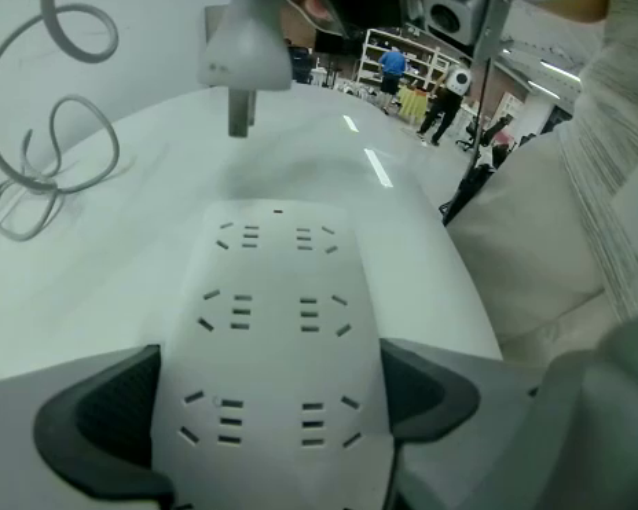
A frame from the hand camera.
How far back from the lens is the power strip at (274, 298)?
87 millimetres
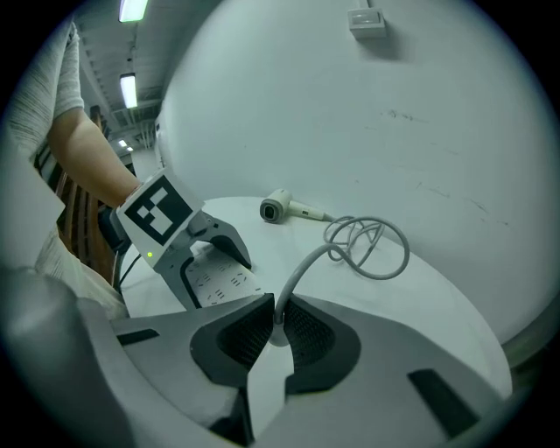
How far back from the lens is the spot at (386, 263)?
236 millimetres
